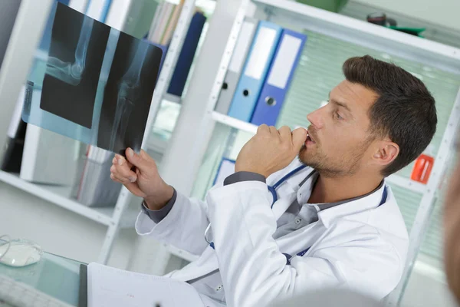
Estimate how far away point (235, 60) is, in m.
1.794
